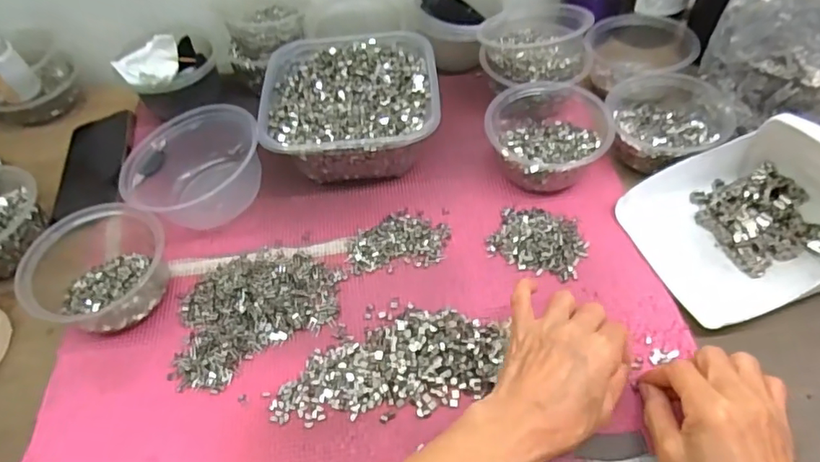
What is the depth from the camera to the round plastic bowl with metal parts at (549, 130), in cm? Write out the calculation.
Edges: (485, 133), (614, 133)
Real span parallel to the image plane ≈ 12.7 cm
Span in the image = 614 - 485 = 129 px
Focal length ≈ 540 px
Distance = focal length × real span / span in the image = 540 × 12.7 / 129 = 53.2 cm
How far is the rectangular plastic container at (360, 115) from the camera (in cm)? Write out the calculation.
Edges: (259, 107), (441, 107)
Real span parallel to the image plane ≈ 19.1 cm
Span in the image = 441 - 259 = 182 px
Distance = focal length × real span / span in the image = 540 × 19.1 / 182 = 56.7 cm
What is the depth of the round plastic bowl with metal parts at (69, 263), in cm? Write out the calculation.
Edges: (15, 271), (169, 271)
Real span parallel to the image plane ≈ 13.5 cm
Span in the image = 169 - 15 = 154 px
Distance = focal length × real span / span in the image = 540 × 13.5 / 154 = 47.3 cm
